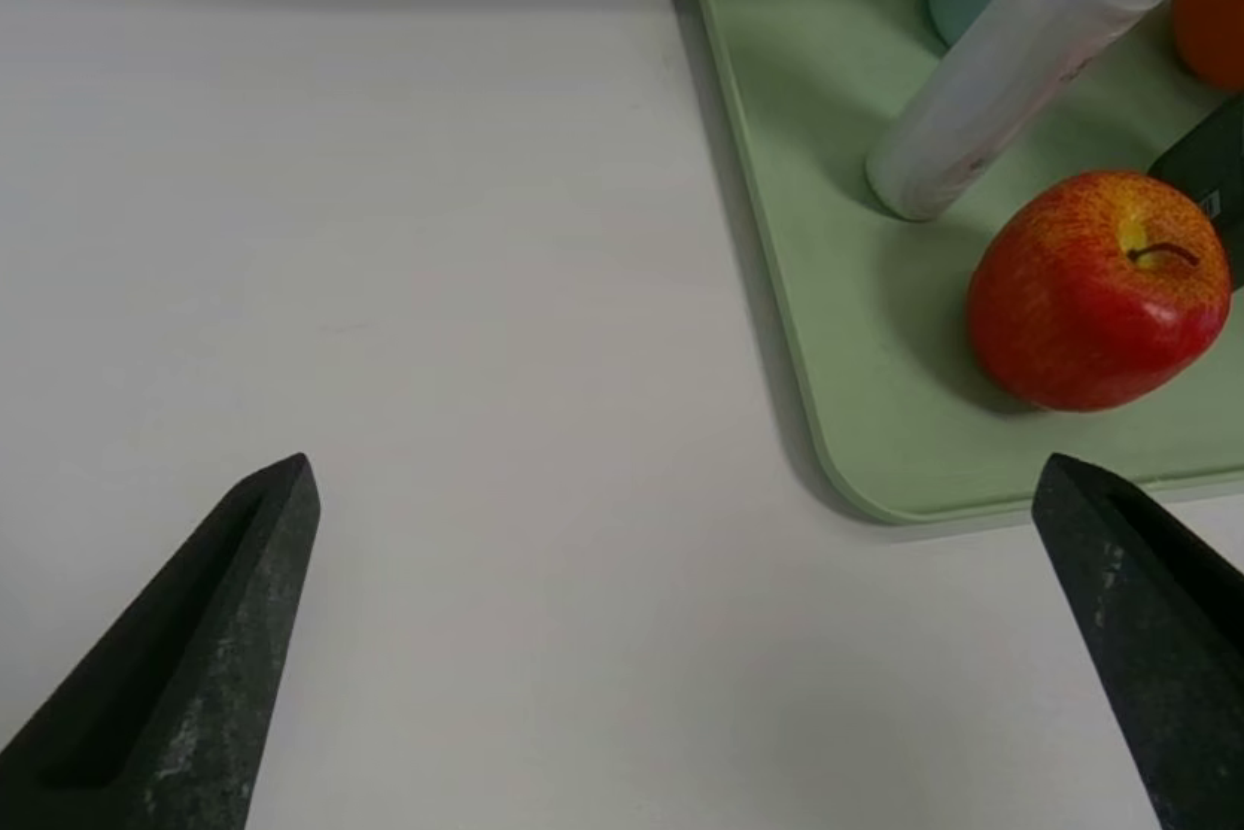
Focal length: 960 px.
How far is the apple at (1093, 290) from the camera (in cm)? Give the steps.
True size ≈ 7.4 cm
Endpoints: (1024, 205), (1166, 380)
Size in the image = √((1166 − 1024)² + (380 − 205)²) = 225 px
Distance from the camera = focal length × true size / size in the image = 960 × 7.4 / 225 = 31.6 cm
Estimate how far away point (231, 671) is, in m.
0.088
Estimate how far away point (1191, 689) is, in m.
0.092
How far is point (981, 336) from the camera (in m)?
0.348
